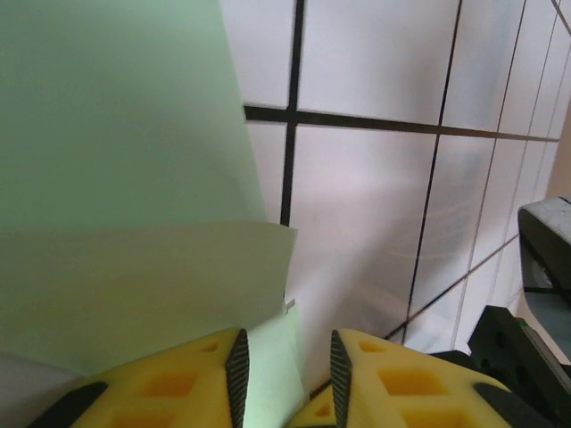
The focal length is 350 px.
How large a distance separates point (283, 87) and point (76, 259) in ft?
0.20

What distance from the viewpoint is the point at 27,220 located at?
5.5 centimetres

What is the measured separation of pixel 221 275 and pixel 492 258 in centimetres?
30.0

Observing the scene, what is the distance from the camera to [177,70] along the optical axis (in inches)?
2.67

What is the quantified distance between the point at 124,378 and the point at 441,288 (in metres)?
0.20

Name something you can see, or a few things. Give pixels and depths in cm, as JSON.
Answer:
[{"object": "white grid table", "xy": [376, 223], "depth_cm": 13.9}, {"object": "pale mint-green paper", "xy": [116, 134], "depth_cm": 6.2}]

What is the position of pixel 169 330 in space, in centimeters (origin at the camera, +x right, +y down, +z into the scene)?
(-2.6, 2.6, 8.0)

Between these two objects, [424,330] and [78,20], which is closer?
[78,20]

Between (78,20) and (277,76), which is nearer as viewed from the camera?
(78,20)

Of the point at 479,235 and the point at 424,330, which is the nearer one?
the point at 424,330

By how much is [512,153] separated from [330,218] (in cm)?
23.9

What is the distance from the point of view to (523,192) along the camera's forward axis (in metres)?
0.34

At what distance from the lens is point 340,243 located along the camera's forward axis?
0.405 feet

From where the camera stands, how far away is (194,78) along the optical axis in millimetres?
71

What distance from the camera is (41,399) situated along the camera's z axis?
63mm

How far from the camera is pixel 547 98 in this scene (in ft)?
1.08

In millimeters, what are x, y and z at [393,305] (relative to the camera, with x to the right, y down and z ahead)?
(53, 43, 170)

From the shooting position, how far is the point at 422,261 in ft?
0.61
